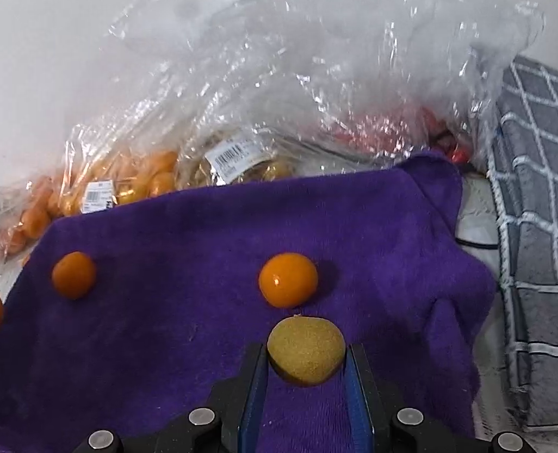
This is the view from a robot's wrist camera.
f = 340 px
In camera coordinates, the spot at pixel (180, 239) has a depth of 10.2 inches.
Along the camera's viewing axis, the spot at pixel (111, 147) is 13.2 inches out.
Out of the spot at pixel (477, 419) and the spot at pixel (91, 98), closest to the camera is the spot at pixel (477, 419).
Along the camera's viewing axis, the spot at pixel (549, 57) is 11.2 inches out.
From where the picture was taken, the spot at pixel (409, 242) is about 7.1 inches away.
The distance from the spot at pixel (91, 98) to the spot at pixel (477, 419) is 17.3 inches.
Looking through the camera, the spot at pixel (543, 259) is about 6.1 inches away.
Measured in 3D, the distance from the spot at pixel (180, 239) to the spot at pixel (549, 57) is 18.8 inches.
